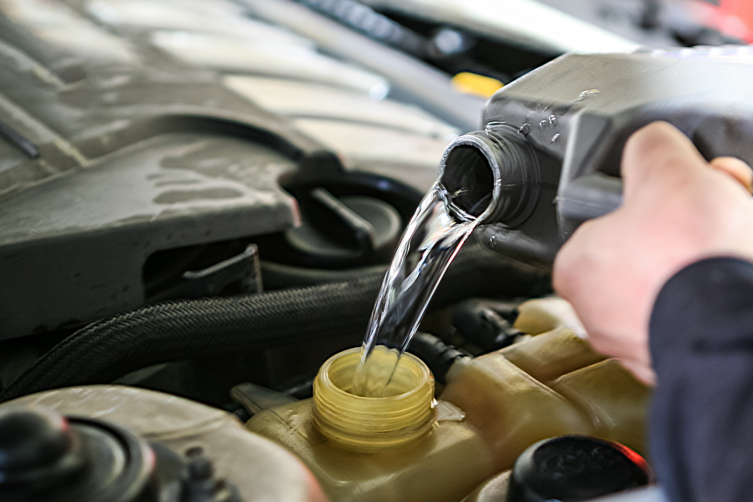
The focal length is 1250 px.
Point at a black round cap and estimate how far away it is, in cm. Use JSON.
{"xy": [572, 472], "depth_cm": 56.9}
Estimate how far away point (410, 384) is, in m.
0.640
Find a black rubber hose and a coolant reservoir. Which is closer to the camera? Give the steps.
Black rubber hose: pixel (248, 324), depth ≈ 69.0 cm
Coolant reservoir: pixel (382, 448), depth ≈ 61.3 cm
Comparison: 61.3 < 69.0
Answer: coolant reservoir
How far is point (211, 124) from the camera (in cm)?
89.3
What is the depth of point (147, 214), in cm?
70.7
